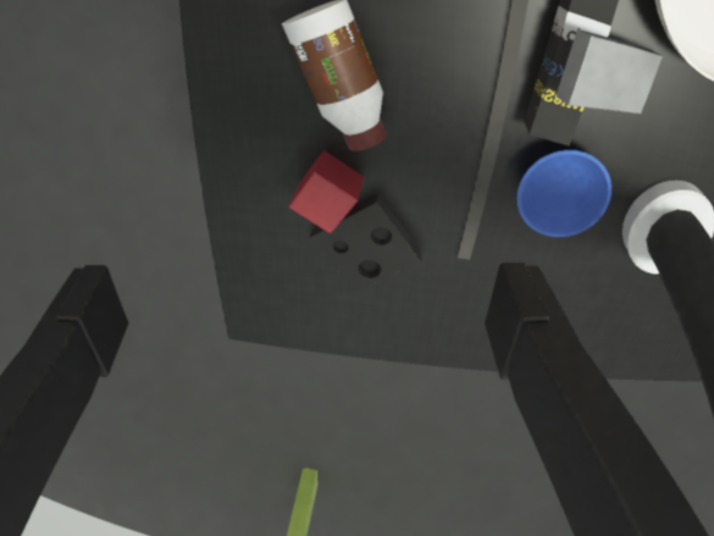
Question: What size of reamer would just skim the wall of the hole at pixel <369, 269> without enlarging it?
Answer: around 0.8 inches

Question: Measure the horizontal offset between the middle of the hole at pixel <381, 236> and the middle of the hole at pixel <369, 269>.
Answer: around 1.5 inches

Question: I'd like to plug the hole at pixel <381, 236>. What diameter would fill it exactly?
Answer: around 0.8 inches

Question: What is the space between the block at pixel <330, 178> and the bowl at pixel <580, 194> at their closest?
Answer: around 4.9 inches

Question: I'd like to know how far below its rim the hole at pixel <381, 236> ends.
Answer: around 0.3 inches

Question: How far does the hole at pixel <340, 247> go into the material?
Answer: around 0.3 inches

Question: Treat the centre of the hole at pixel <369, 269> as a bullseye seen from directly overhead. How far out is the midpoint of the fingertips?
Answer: around 8.1 inches

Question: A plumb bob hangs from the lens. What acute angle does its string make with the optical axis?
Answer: around 40°

